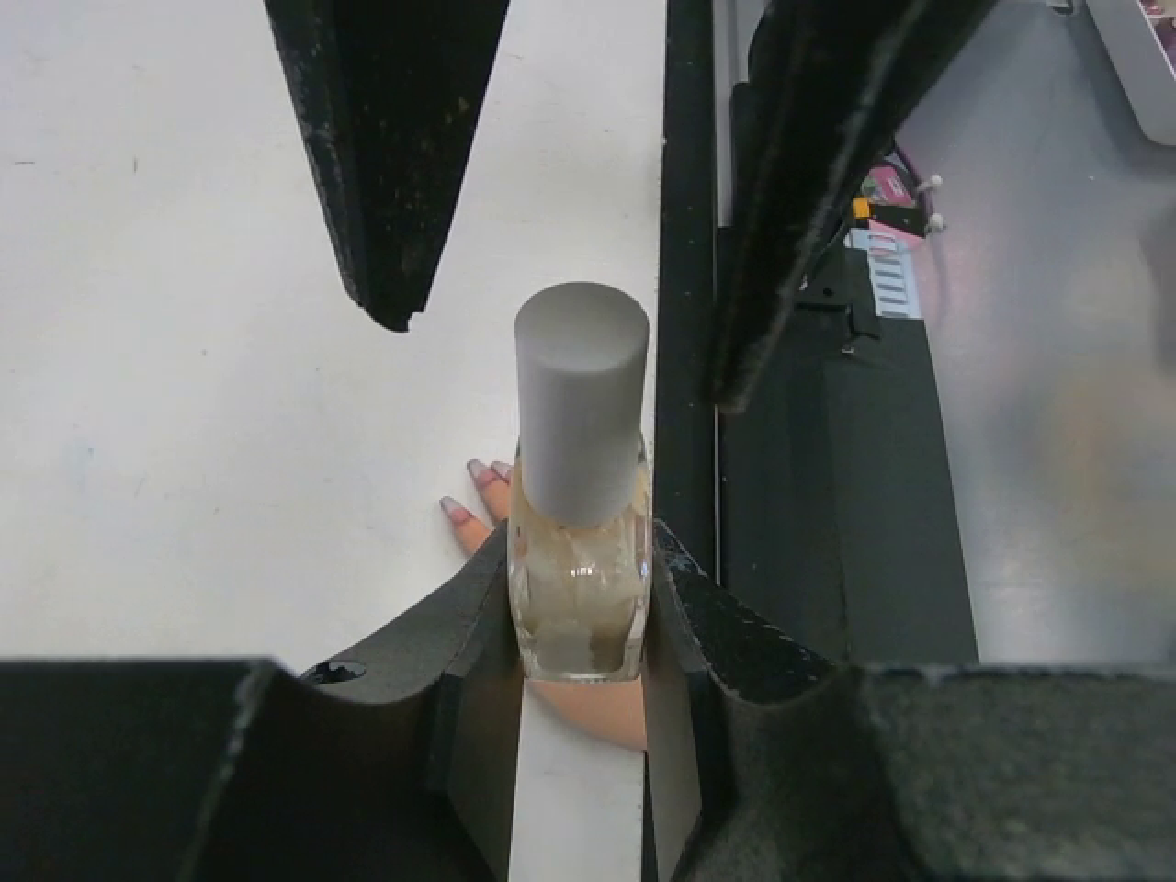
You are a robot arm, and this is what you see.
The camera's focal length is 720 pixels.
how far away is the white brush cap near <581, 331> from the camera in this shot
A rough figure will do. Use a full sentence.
The camera is separated from the white brush cap near <581, 331> by 0.09 meters.
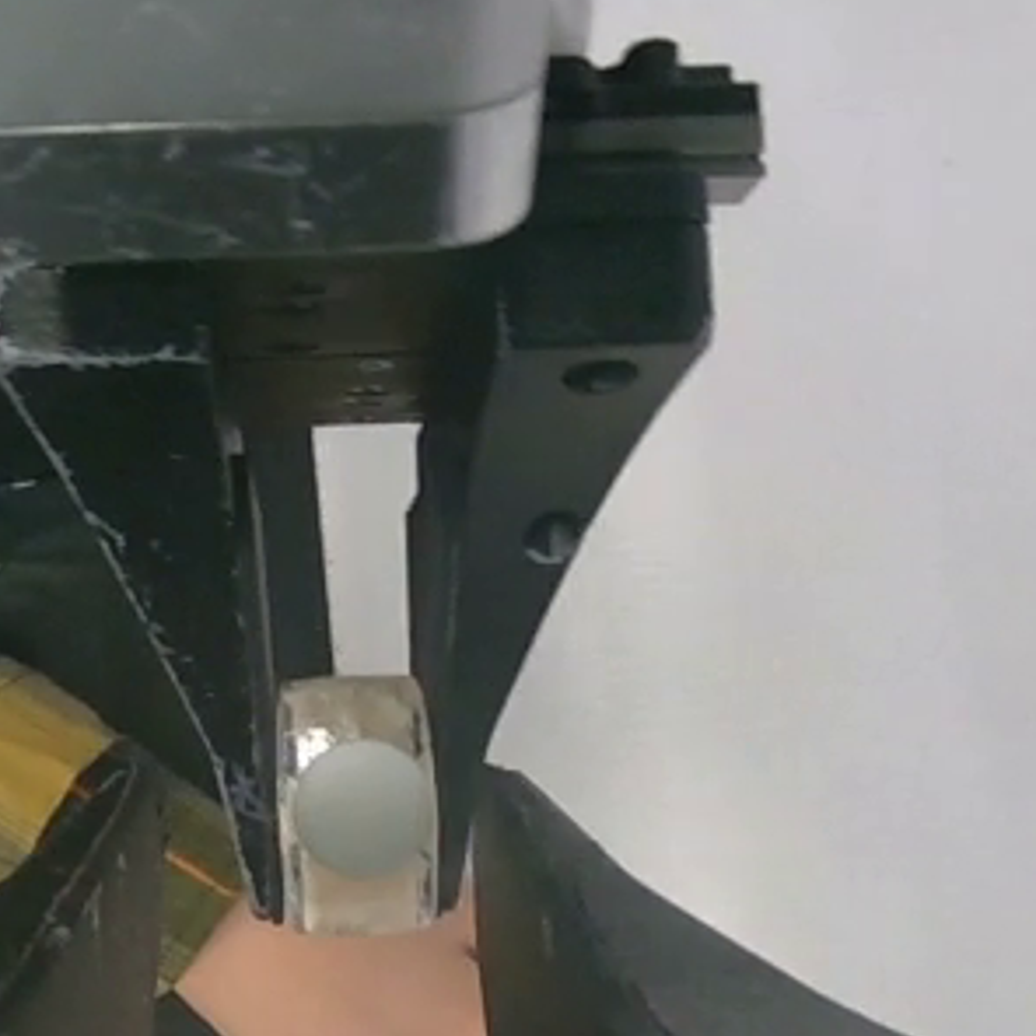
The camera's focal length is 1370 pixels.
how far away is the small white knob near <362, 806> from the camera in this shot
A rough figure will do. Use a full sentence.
The camera is separated from the small white knob near <362, 806> by 0.19 meters.
